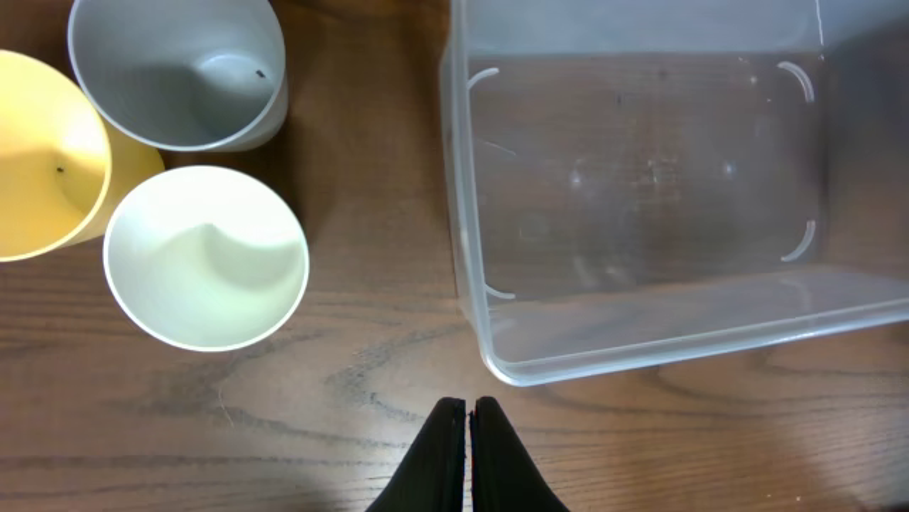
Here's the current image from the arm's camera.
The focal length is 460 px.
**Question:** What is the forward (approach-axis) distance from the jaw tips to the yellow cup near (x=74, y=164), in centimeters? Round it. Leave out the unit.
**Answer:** 17

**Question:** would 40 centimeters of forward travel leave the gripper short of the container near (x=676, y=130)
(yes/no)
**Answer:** No.

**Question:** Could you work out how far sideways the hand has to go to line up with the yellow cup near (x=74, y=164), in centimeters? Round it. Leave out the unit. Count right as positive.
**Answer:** -20

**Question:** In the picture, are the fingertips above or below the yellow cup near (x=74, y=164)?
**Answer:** Below.

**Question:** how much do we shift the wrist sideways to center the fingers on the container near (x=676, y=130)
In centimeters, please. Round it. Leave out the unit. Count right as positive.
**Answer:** +15

